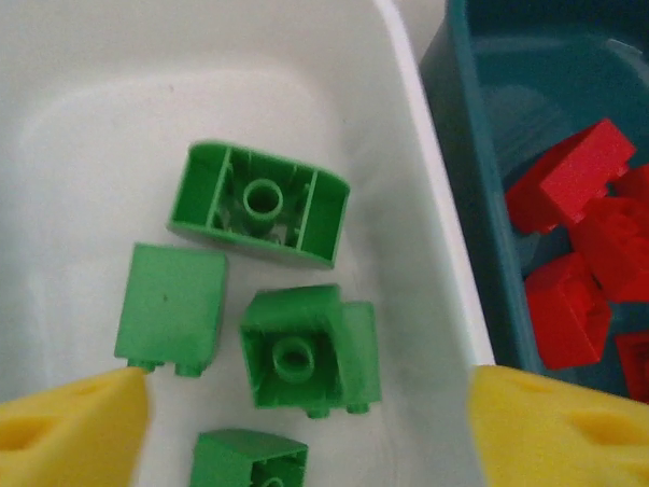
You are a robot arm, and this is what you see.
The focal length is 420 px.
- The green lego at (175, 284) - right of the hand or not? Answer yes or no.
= no
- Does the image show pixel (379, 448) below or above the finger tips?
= below
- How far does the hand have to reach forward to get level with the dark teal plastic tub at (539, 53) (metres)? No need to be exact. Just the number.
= 0.16
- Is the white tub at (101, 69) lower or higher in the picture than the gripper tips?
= higher
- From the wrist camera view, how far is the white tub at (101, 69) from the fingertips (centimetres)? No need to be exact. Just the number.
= 15
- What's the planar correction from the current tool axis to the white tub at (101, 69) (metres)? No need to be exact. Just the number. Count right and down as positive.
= -0.08, -0.06
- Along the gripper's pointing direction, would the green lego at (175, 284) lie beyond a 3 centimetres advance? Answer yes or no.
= yes
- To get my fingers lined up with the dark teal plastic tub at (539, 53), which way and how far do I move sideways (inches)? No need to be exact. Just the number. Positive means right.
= 5
